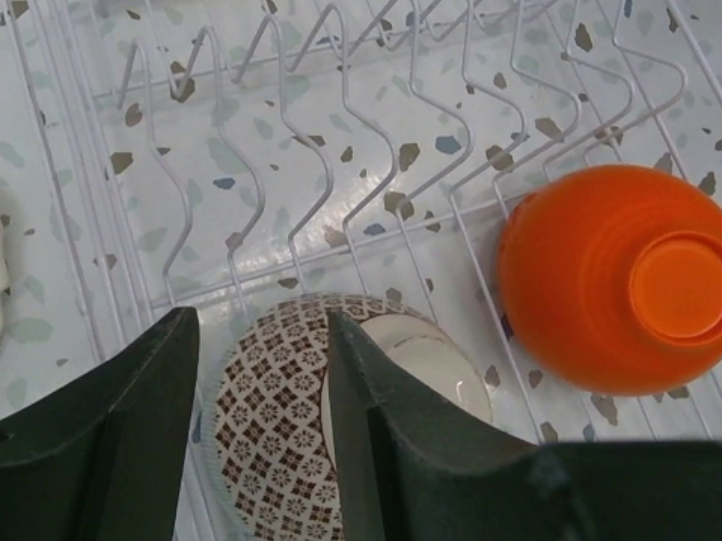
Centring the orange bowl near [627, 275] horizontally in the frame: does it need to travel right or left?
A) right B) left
B) left
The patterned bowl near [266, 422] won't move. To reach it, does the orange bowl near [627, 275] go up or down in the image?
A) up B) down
B) down
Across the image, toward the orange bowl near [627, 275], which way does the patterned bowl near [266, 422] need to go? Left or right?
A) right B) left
A) right
